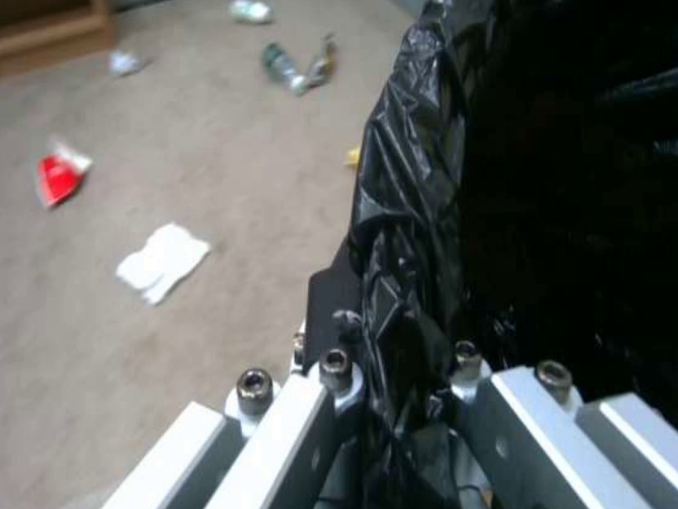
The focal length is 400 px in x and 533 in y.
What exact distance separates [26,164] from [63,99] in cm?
25.6

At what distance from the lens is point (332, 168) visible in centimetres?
81.6

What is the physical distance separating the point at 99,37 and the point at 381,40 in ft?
2.962

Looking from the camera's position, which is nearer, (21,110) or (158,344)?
(158,344)

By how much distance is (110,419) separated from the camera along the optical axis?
0.518 metres

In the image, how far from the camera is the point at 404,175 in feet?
0.378

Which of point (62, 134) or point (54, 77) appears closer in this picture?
point (62, 134)

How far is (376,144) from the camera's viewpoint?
0.122 metres

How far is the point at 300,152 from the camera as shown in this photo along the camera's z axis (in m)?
0.857

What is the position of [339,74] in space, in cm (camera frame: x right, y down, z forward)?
(0.1, -35.2, 105.6)

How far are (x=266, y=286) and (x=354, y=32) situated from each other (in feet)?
2.640

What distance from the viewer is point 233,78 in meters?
1.085

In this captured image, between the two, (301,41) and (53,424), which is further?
(301,41)

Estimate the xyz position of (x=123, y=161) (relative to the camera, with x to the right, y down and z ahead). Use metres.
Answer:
(-0.483, -0.156, 0.876)

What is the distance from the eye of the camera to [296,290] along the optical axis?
2.058 ft

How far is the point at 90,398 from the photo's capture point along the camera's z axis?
1.760ft

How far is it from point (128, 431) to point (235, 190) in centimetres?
39.9

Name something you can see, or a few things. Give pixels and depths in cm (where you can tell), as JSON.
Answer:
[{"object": "red-white packet", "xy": [58, 178], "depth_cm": 81.7}, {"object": "bag", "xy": [419, 241]}, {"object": "white tissue", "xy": [164, 261], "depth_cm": 69.1}]
